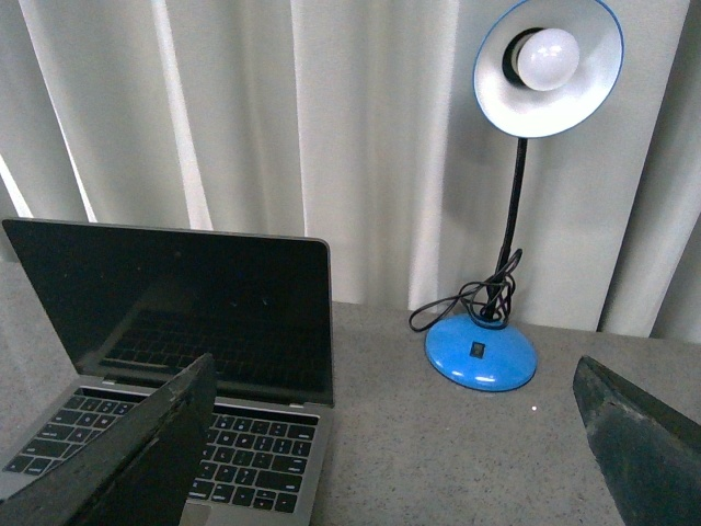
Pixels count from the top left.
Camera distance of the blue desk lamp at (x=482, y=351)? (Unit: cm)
53

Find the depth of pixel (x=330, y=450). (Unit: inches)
17

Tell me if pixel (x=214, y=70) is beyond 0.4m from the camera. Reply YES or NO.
YES.

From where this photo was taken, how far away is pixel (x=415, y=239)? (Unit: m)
0.61

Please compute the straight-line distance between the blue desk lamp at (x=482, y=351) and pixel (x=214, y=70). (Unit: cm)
47

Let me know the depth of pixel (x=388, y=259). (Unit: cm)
66

